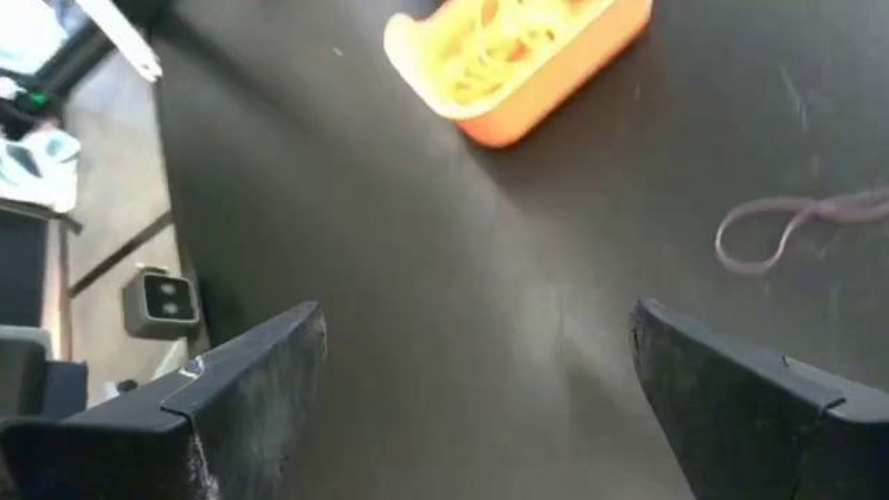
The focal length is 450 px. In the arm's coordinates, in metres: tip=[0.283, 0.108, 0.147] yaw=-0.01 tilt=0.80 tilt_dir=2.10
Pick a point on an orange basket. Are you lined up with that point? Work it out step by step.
Orange basket: pixel (497, 118)
Spot straight below the gripper: (597, 359)
Error right in the picture ≈ -0.035 m
Error up in the picture ≈ 0.134 m
Picture right, in the arm's axes = (cos(yaw), sin(yaw)) = (cos(-0.01), sin(-0.01)) = (1.000, -0.010)
Picture up, in the arm's axes = (-sin(yaw), cos(yaw)) = (0.010, 1.000)
Move = error right * picture right + error up * picture up = -0.035 * (1.000, -0.010) + 0.134 * (0.010, 1.000) = (-0.034, 0.134) m
Target = tip + move = (0.283, 0.108) + (-0.034, 0.134) = (0.249, 0.242) m
Distance to move = sqrt((-0.034)^2 + 0.134^2) = 0.138 m
Lined up (within 0.02 m)? 0.138 >= 0.02, so no
